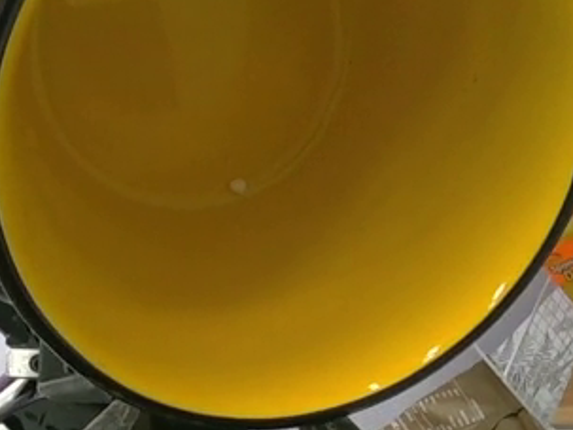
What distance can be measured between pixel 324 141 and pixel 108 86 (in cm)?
4.1

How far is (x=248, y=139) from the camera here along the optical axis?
0.14m

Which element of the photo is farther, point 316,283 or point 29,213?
point 316,283

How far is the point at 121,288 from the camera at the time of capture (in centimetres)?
12.0

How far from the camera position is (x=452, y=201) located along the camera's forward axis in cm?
12.5

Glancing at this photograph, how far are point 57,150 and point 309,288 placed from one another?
4.9cm

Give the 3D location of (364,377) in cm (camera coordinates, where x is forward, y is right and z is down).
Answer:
(11.6, 1.2, 2.6)

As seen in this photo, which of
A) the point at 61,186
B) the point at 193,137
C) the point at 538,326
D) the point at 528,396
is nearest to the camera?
the point at 61,186

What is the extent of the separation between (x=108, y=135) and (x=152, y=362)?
1.75 inches

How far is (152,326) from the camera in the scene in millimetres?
118

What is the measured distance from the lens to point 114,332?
0.11 meters

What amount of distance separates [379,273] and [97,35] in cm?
6.3

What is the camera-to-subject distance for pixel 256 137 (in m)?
0.14

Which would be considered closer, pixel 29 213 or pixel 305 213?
pixel 29 213

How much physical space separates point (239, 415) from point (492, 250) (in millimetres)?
46

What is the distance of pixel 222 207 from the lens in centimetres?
14.3

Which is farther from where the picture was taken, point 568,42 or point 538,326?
point 538,326

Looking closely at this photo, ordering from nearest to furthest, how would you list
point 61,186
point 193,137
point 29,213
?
point 29,213 < point 61,186 < point 193,137

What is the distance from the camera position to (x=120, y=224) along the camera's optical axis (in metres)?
0.13

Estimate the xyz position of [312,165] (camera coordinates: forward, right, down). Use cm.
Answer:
(14.3, 0.5, -0.9)

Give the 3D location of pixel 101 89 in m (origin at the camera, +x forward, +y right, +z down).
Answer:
(0.131, -0.033, -0.022)

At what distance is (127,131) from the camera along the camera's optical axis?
136 millimetres

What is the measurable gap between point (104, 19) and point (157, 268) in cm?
4.3
